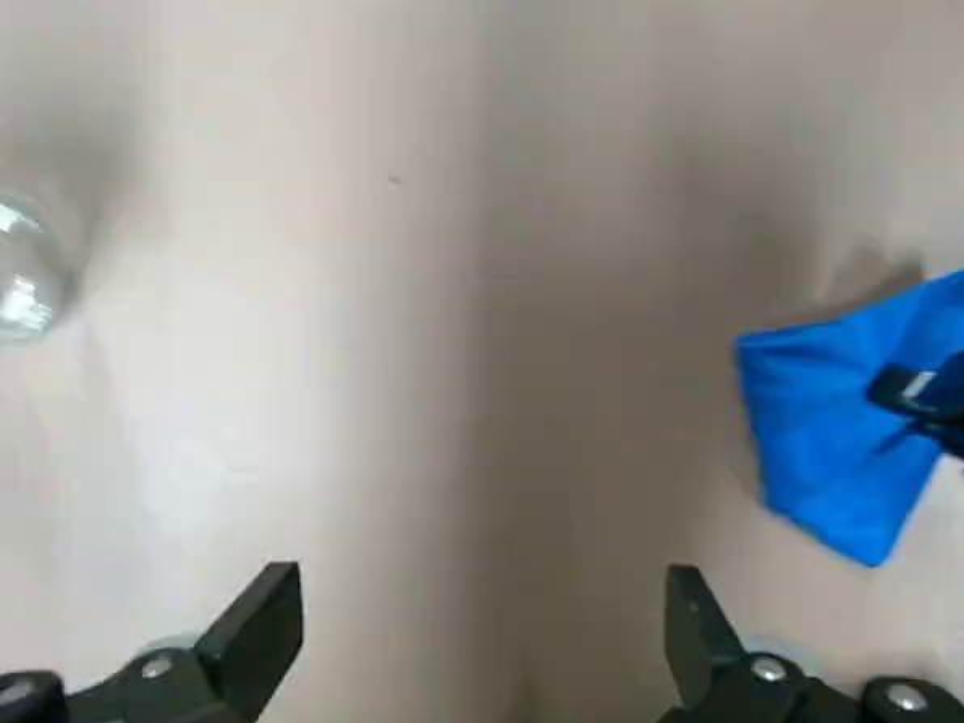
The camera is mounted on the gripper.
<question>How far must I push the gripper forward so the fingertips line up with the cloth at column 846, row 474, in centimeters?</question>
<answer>20.1 centimeters</answer>
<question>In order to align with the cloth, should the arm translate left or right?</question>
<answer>right</answer>
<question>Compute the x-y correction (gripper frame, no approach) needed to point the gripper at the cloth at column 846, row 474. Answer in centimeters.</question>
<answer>right by 19.1 centimeters, down by 3.4 centimeters</answer>
